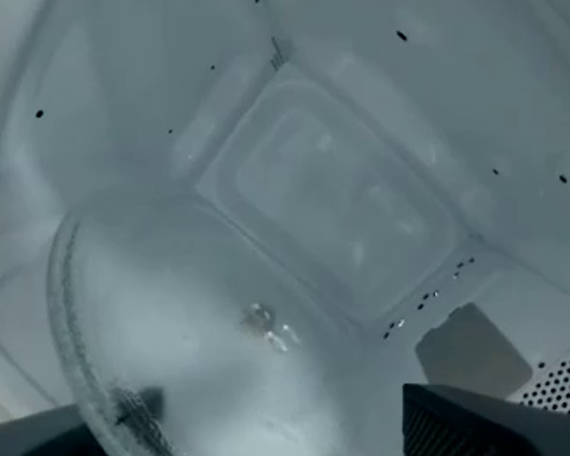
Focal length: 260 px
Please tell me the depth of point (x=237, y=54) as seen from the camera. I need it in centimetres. 19.4 centimetres
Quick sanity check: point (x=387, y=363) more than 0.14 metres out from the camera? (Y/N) Y
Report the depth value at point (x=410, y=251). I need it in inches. 10.9 inches
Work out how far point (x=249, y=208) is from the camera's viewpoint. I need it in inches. 11.7 inches
